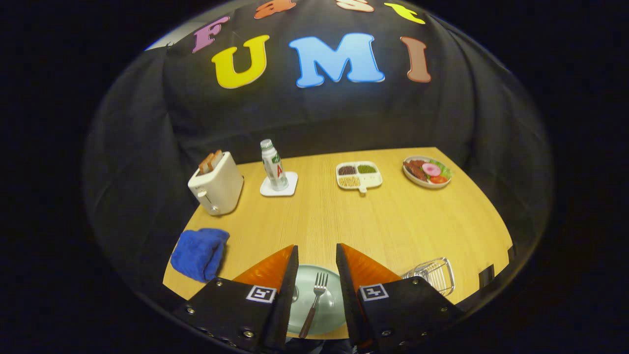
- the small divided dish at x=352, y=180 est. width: 155 mm
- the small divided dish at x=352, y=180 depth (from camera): 509 mm
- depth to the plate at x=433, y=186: 419 mm
